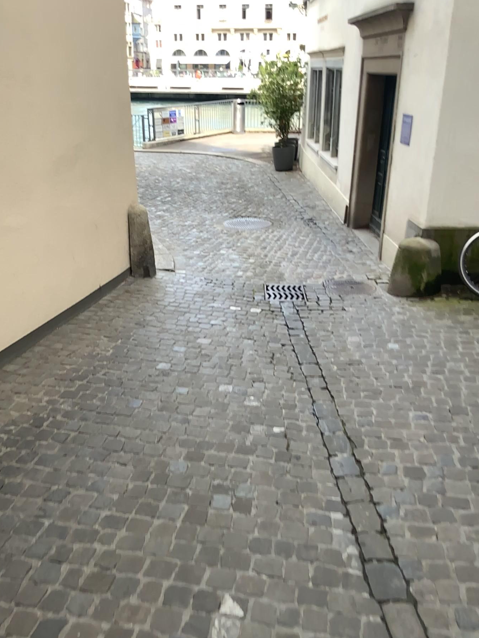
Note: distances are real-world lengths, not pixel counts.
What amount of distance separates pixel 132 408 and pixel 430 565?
1710 millimetres

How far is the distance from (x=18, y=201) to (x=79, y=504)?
206cm

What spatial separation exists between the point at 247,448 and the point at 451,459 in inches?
38.6

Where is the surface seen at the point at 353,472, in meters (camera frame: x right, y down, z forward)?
(0.53, 0.71, 2.64)

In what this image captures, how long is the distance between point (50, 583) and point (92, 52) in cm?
386

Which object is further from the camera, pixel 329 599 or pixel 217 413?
pixel 217 413

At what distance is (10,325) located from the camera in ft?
12.0

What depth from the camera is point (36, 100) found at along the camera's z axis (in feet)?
12.0

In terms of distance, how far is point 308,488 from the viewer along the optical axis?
2525 mm

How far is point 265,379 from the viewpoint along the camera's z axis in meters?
3.55

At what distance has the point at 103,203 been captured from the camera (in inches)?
188

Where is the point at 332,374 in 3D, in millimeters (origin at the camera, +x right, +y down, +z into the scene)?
(597, 354, 3645)

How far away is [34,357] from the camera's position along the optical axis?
144 inches

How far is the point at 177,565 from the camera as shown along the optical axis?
2.04 meters

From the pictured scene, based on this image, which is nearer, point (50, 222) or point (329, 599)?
point (329, 599)

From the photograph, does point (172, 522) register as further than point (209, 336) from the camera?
No

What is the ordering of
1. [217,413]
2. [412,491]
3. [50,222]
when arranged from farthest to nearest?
[50,222] > [217,413] > [412,491]

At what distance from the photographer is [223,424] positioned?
9.91 feet

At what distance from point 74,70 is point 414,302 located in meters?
3.33

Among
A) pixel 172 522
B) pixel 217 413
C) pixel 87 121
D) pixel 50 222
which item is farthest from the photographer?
pixel 87 121

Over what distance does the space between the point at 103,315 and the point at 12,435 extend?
5.66 ft

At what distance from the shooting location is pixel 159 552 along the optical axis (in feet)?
6.91

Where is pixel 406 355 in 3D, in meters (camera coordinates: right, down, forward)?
(1.15, 0.25, 3.89)
